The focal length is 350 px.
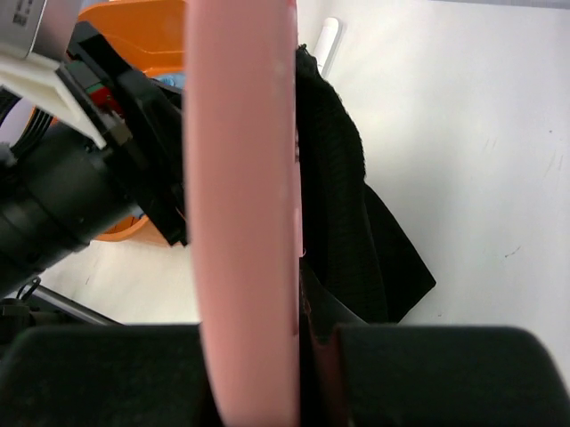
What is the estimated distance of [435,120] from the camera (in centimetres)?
54.7

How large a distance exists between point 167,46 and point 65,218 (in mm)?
576

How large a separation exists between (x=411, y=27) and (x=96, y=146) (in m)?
0.61

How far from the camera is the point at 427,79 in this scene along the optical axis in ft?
1.86

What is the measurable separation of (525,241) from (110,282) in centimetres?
66.1

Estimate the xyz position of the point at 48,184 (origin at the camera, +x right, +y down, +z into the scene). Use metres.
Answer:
(-0.108, -0.015, 0.155)

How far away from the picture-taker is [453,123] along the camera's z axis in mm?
540

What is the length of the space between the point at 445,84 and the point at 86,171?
1.850 feet

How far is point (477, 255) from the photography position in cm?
48.4

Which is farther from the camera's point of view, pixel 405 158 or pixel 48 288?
pixel 48 288

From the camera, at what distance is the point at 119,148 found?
0.495ft

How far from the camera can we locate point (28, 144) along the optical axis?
0.520 feet

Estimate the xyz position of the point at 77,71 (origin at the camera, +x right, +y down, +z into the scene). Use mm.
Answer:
(-90, -62, 147)

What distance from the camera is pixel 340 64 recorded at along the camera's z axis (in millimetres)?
615

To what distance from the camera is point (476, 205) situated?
50.1 centimetres

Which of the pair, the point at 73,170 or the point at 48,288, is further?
the point at 48,288

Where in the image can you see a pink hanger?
(240, 178)

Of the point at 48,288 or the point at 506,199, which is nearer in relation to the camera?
the point at 506,199
